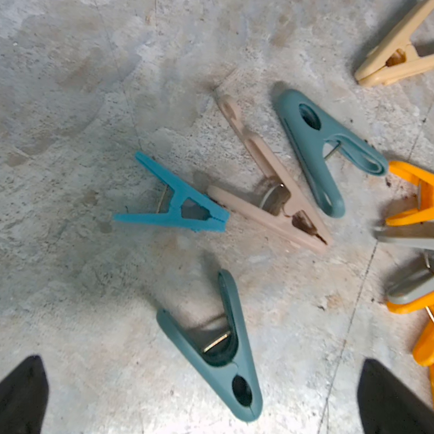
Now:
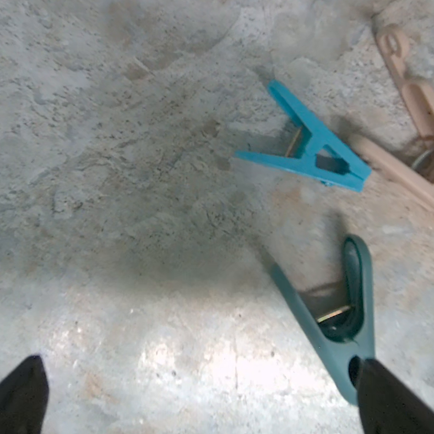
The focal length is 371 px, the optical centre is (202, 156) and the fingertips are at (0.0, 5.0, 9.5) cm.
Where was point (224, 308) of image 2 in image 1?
[122, 359]
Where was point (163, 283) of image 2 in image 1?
[61, 348]
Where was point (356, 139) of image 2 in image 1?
[212, 189]
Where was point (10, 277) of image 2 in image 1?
out of view
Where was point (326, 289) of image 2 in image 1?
[213, 321]
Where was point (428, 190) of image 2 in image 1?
[273, 222]
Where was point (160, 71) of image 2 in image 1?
[39, 155]
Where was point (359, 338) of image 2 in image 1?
[237, 359]
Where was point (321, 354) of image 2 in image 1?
[210, 382]
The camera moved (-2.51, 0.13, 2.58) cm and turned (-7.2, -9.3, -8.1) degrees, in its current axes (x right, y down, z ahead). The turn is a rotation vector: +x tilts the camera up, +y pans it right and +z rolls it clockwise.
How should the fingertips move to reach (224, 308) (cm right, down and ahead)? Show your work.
Same point in image 1: (122, 359)
Lens distortion: small
Without the rotation = (122, 359) rotated by (7.2, 9.3, 8.1) degrees = (164, 290)
Shift in x = 164 − 224 = -60 px
Pixels from centre = 164 − 202 = -38 px
Depth = (focal length × move right − pixels from centre × move ahead) / shift = (371 × (-2.51) − (-38) × 2.58) / (-60) = (-931.21 − (-98.04)) / (-60) = -833.17 / (-60) = 13.9 cm
Right of the camera ≈ 0.9 cm
Down from the camera ≈ 5.3 cm
From the fingertips = (right, down, depth) − fingertips = (0.9, 5.3, 13.9) − (0.0, 5.0, 9.5) = (0.9, 0.3, 4.4) cm
Would the fingertips close on that exact spot? no
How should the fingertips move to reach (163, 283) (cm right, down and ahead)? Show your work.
Same point in image 1: (61, 348)
Lens distortion: small
Without the rotation = (61, 348) rotated by (7.2, 9.3, 8.1) degrees = (112, 269)
Shift in x = 112 − 163 = -51 px
Pixels from centre = 112 − 202 = -90 px
Depth = (focal length × move right − pixels from centre × move ahead) / shift = (371 × (-2.51) − (-90) × 2.58) / (-51) = (-931.21 − (-232.2)) / (-51) = -699.01 / (-51) = 13.7 cm
Right of the camera ≈ -1.4 cm
Down from the camera ≈ 4.4 cm
From the fingertips = (right, down, depth) − fingertips = (-1.4, 4.4, 13.7) − (0.0, 5.0, 9.5) = (-1.4, -0.6, 4.2) cm
Would the fingertips close on that exact spot? no
